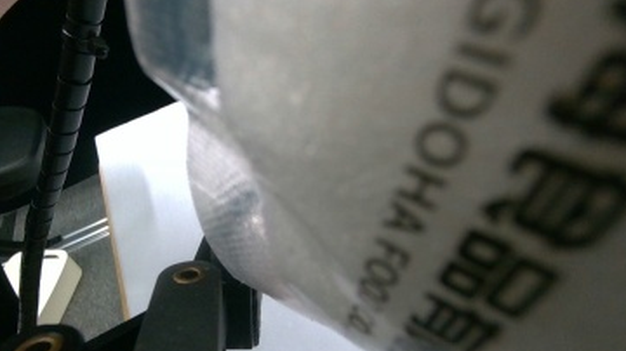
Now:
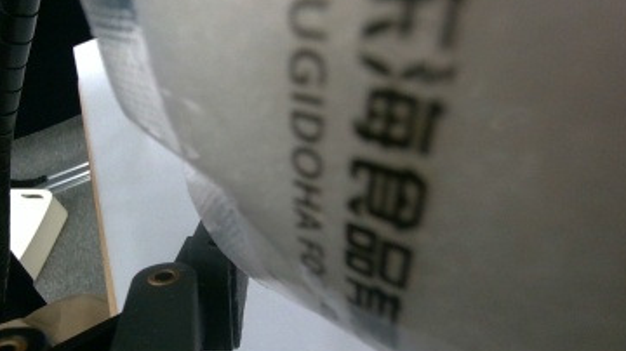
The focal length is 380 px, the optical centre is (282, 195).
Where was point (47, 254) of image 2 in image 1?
[63, 312]
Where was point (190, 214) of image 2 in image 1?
hidden
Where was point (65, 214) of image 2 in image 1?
[79, 272]
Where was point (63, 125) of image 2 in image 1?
[78, 186]
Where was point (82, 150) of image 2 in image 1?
[96, 208]
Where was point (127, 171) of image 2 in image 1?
[141, 251]
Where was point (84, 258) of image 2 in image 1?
[98, 315]
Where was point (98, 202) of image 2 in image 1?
[116, 281]
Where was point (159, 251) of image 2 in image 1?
hidden
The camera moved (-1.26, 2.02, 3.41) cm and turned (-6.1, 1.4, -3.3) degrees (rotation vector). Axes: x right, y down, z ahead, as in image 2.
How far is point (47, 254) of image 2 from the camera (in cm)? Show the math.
In image 1: (63, 312)
Lens distortion: small
Without the rotation = (63, 312) rotated by (6.1, -1.4, 3.3) degrees = (51, 258)
Parallax in x = 51 − 47 = 4 px, too small to triangulate
Depth ≈ 102.2 cm
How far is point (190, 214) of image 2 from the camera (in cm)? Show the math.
In image 1: hidden, so can't triangulate
Depth ≈ 20.8 cm
